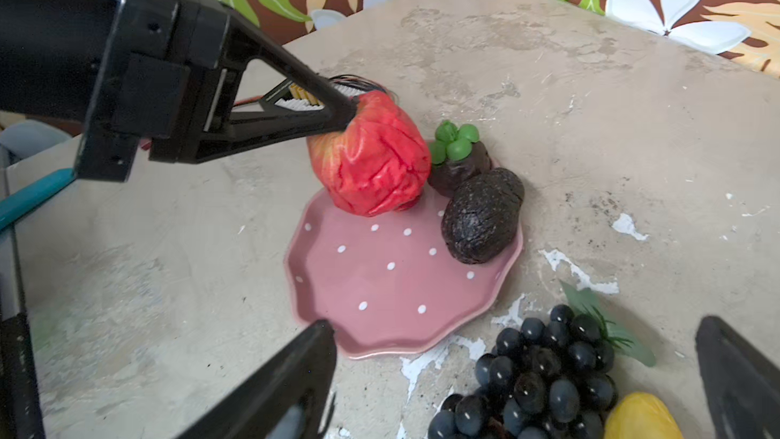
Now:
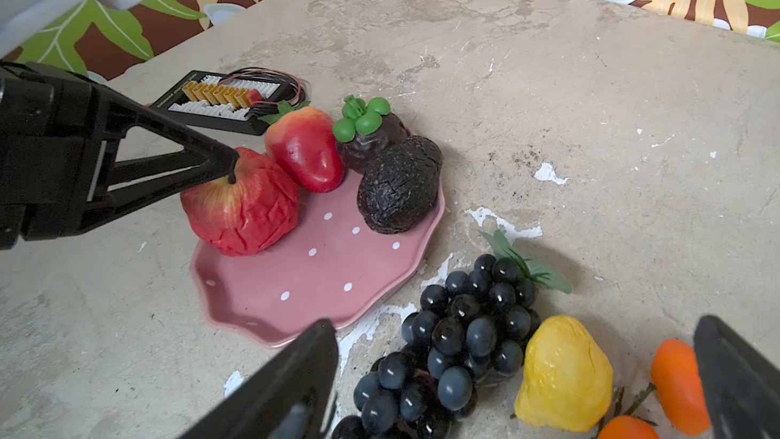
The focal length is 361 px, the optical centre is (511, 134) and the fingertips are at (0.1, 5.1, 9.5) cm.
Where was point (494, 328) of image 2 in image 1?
[577, 394]
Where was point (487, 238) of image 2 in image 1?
[563, 286]
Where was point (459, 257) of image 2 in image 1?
[531, 299]
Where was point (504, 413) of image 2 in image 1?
out of view
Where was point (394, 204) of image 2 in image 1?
[479, 236]
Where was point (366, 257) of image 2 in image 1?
[440, 281]
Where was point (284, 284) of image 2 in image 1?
[362, 293]
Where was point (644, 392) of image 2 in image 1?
out of view
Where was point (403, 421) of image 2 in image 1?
out of view
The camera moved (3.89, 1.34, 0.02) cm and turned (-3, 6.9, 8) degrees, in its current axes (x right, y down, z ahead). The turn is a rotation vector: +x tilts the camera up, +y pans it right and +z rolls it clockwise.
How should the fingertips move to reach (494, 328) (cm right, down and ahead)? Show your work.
Match in image 1: (577, 394)
Lens distortion: small
Without the rotation = (577, 394) rotated by (3, -6.9, -8) degrees = (564, 354)
Disparity in x = 564 - 494 = 70 px
Pixels from centre = 564 - 511 = 53 px
Depth = (focal length × move right - pixels from centre × move ahead) / disparity = (361 × 3.89 - 53 × 0.02) / 70 = (1404.29 - 1.06) / 70 = 1403.23 / 70 = 20.0 cm
Right of the camera ≈ -0.9 cm
Down from the camera ≈ 10.0 cm
Offset = (right, down, depth) - fingertips = (-0.9, 10.0, 20.0) - (0.1, 5.1, 9.5) = (-1.0, 4.9, 10.5) cm
Between the fingers? no
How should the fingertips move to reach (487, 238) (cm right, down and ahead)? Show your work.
Match in image 1: (563, 286)
Lens distortion: small
Without the rotation = (563, 286) rotated by (3, -6.9, -8) degrees = (537, 257)
Disparity in x = 537 - 487 = 50 px
Pixels from centre = 537 - 511 = 26 px
Depth = (focal length × move right - pixels from centre × move ahead) / disparity = (361 × 3.89 - 26 × 0.02) / 50 = (1404.29 - 0.52) / 50 = 1403.77 / 50 = 28.1 cm
Right of the camera ≈ -1.8 cm
Down from the camera ≈ 7.5 cm
Offset = (right, down, depth) - fingertips = (-1.8, 7.5, 28.1) - (0.1, 5.1, 9.5) = (-1.9, 2.4, 18.6) cm
Between the fingers? no
